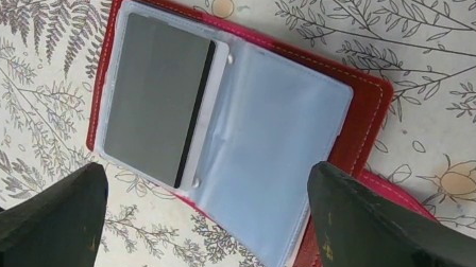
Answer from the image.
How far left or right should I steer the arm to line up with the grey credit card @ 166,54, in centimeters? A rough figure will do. Best guess: 2cm to the left.
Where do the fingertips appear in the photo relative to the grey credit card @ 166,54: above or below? The fingertips appear below the grey credit card @ 166,54 in the photo.
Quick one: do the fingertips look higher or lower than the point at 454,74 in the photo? The fingertips are lower in the photo.
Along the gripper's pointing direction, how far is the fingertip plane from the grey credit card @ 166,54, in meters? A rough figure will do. Close to 0.10m.
